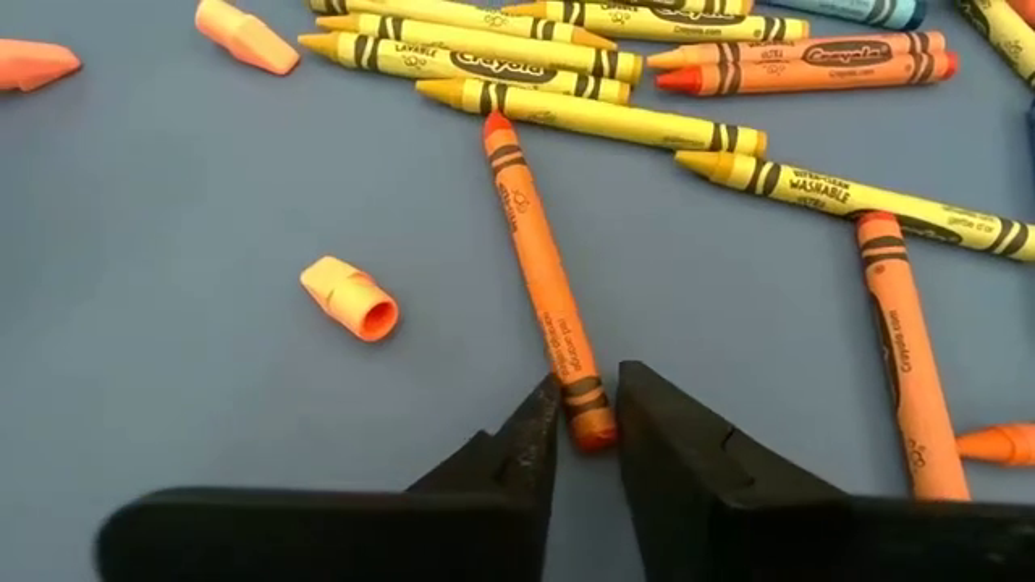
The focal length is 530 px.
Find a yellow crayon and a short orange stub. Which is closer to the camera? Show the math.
Yellow crayon: pixel (667, 130), depth ~ 13.5 cm
Short orange stub: pixel (350, 298), depth ~ 10.8 cm
Comparison: 10.8 < 13.5
Answer: short orange stub
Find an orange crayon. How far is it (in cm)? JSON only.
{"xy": [587, 409], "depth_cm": 10.5}
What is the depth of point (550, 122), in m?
0.138
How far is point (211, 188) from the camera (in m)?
0.127
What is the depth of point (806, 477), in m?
0.062
